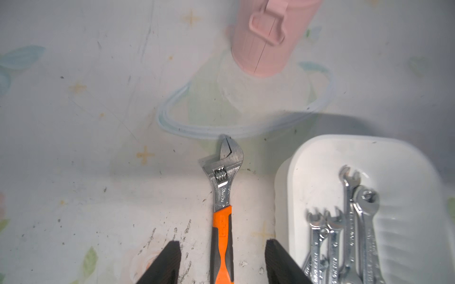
(1) How much approach distance remains between the fingertips and the orange-handled adjustable wrench at (x=221, y=233)? Roughly is fine.
Solution: 0.07 m
(2) The pink pen cup at (x=263, y=37): how far in front of the fingers, along the direction the hand points? Roughly is fine.
Solution: 0.15 m
(3) For alignment with the pink pen cup at (x=263, y=37), how should the TCP move sideways and vertically in the tool frame? Roughly is fine.
Solution: 0.05 m to the right and 0.11 m up
